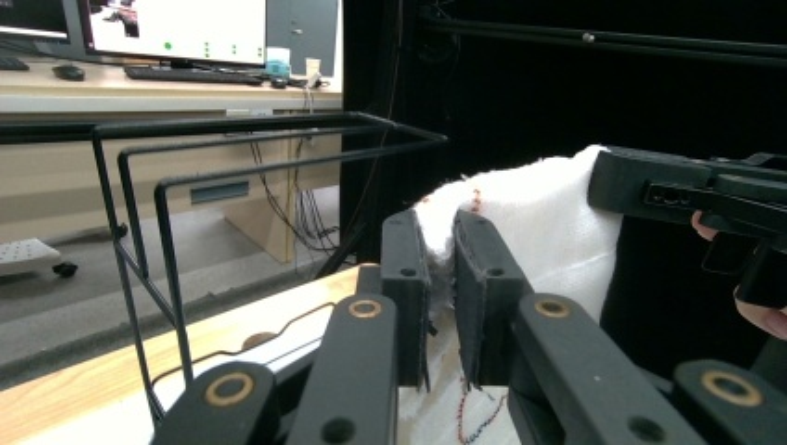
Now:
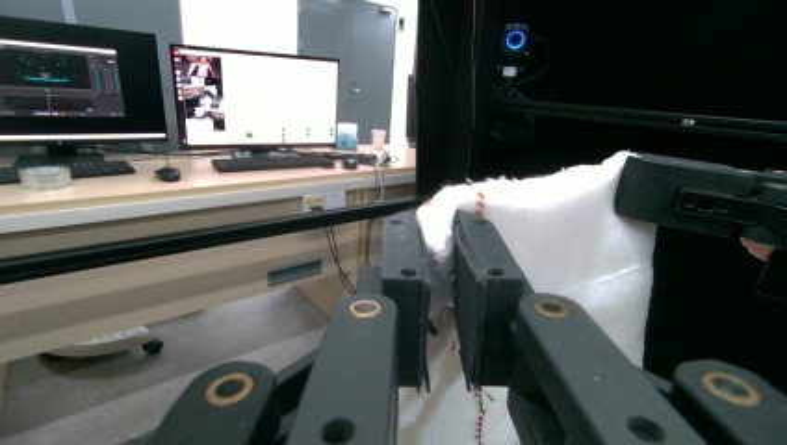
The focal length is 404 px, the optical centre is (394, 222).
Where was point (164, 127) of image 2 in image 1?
[64, 26]
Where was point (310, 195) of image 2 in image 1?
[235, 110]
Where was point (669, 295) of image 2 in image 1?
hidden
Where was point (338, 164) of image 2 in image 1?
[266, 83]
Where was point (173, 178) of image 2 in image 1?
[76, 77]
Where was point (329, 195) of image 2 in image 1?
[255, 112]
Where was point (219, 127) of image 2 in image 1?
[132, 33]
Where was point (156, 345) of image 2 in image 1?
[69, 268]
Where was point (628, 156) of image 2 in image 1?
moved
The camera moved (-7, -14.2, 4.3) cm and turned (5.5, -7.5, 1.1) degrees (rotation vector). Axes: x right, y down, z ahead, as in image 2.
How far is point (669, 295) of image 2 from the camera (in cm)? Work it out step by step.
In image 1: hidden, so can't triangulate
Depth by eye ≈ 102.0 cm
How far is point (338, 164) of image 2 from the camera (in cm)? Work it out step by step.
In image 1: (266, 83)
Lens distortion: small
Corrected for the turn = (266, 83) rotated by (-5.5, 7.5, -1.1) degrees = (323, 131)
Disparity in y = 131 − 164 = -33 px
Pixels from centre = 131 − 222 = -91 px
Depth = (focal length × move down − pixels from centre × move ahead) ÷ disparity = (404 × (-14.2) − (-91) × 4.3) ÷ (-33) = (-5736.8 − (-391.3)) ÷ (-33) = -5345.5 ÷ (-33) = 162.0 cm
